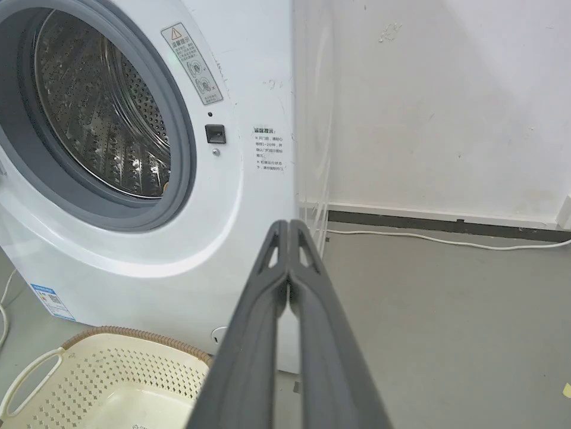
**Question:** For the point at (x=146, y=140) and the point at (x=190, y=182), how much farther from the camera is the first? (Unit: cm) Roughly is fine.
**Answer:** 31cm

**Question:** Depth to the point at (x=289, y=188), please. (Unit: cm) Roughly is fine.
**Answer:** 33cm

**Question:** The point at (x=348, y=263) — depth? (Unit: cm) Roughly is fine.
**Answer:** 83cm

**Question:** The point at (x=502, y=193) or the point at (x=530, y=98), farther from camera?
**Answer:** the point at (x=502, y=193)

